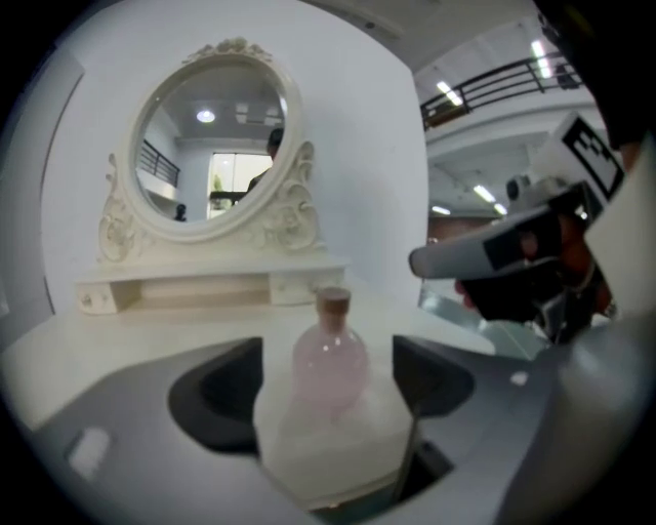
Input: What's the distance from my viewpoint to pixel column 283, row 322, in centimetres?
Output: about 25.1 cm
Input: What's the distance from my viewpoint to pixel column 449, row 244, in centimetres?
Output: about 8.2 cm
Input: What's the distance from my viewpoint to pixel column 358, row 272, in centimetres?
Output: about 53.8 cm
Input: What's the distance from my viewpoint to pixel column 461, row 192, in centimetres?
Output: about 291.8 cm
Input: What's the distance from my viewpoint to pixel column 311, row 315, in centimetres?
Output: about 28.1 cm
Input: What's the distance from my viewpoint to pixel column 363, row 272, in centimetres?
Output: about 54.6 cm
